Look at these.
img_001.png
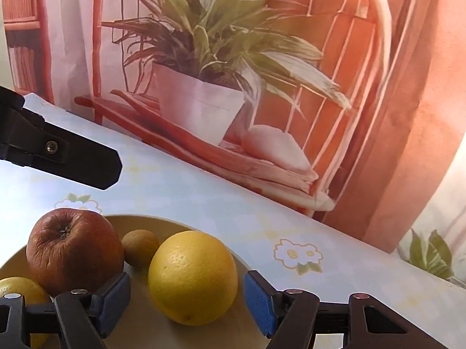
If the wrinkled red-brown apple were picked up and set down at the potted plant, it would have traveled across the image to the right.
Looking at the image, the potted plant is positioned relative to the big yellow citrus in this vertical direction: up.
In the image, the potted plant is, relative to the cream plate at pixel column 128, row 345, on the right.
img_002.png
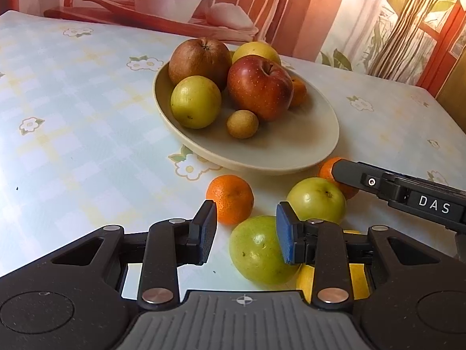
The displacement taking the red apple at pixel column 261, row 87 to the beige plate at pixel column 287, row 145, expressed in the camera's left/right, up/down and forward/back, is 3 cm to the right, 5 cm down and 3 cm forward.
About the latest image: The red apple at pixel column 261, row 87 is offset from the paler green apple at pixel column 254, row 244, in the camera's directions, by 1 cm to the right, 11 cm up and 10 cm forward.
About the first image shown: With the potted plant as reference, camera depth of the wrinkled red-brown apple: closer.
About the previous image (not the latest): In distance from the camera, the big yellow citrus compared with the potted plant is closer.
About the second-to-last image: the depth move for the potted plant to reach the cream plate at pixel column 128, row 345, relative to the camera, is closer
